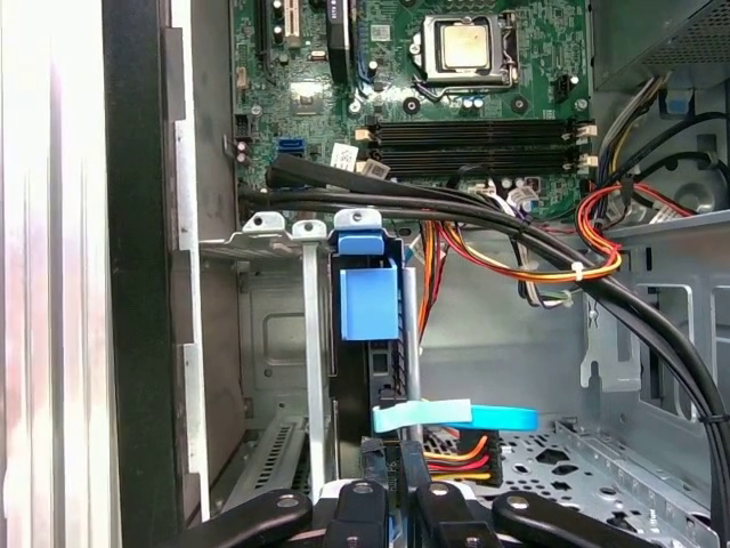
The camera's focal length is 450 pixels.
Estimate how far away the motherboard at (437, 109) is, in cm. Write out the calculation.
Actual span ~ 24.5 cm
Edge pixels: (234, 109), (589, 109)
Span in the image = 589 - 234 = 355 px
Depth = focal length * actual span / span in the image = 450 * 24.5 / 355 = 31.1 cm
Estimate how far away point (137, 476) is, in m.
0.15
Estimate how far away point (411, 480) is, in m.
0.12
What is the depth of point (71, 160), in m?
0.32
